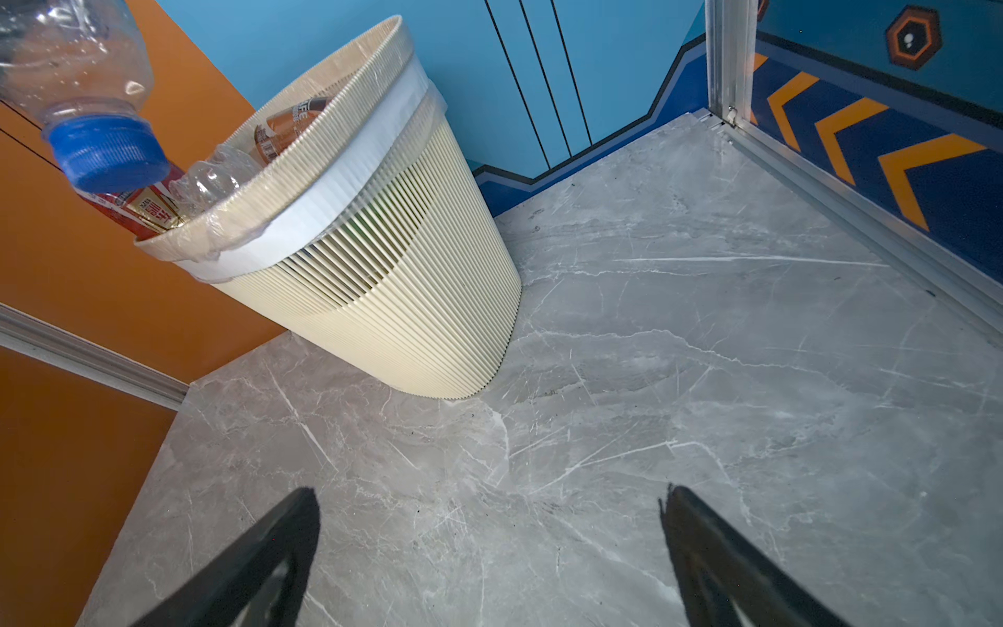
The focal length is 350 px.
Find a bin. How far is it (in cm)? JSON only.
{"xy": [353, 244], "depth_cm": 24.8}
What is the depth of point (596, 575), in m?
0.274
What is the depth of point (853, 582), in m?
0.215
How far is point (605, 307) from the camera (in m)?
0.402
